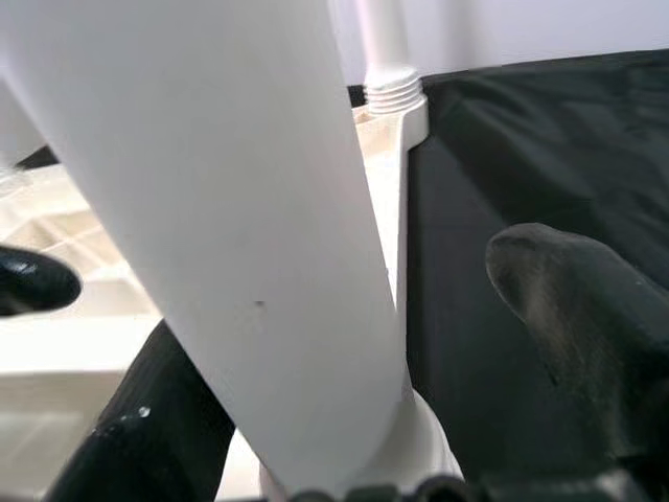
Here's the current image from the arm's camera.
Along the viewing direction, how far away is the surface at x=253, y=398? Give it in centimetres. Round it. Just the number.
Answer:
6
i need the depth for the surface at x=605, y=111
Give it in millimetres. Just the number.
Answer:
447
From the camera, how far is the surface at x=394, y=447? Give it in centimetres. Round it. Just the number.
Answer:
7
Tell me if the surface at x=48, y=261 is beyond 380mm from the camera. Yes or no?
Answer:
No
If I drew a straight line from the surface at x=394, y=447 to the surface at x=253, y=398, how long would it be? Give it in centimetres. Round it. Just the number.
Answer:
3
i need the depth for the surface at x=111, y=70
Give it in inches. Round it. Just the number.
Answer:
2
